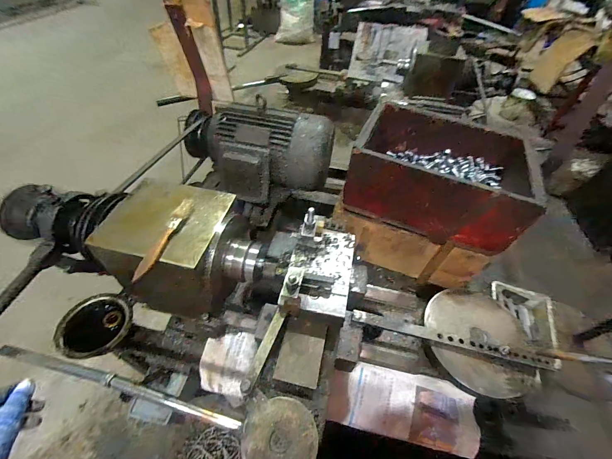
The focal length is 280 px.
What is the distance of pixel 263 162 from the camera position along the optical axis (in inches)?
24.59

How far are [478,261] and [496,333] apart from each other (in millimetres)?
166

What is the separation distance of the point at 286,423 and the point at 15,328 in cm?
46.9

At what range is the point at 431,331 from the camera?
1.619 feet

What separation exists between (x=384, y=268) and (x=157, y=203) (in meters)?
0.553

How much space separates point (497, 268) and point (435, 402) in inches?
16.05

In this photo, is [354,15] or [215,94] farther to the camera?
[354,15]

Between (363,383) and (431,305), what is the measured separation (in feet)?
0.656

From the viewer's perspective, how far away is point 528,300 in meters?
0.699

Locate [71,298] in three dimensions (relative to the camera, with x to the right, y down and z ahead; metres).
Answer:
(-0.455, 0.135, 0.550)

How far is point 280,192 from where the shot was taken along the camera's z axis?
0.761 metres

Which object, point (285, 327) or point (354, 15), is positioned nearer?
point (285, 327)

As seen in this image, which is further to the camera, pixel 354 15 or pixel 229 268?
pixel 354 15

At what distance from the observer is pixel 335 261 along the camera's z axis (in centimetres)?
53.0

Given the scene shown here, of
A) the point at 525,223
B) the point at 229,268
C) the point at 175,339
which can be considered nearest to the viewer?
the point at 229,268

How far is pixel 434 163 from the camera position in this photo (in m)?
0.677

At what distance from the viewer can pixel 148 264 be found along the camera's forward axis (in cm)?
37.8

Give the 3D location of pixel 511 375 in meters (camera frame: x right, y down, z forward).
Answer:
(0.340, 0.242, 0.469)

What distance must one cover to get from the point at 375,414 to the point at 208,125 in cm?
74.2

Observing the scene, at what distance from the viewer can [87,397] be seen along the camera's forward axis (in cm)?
113.2

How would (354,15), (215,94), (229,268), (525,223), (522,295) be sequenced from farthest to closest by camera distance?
(354,15) → (215,94) → (522,295) → (525,223) → (229,268)

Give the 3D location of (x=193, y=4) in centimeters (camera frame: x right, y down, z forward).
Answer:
(-27.3, -54.6, 68.8)

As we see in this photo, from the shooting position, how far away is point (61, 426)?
3.529ft
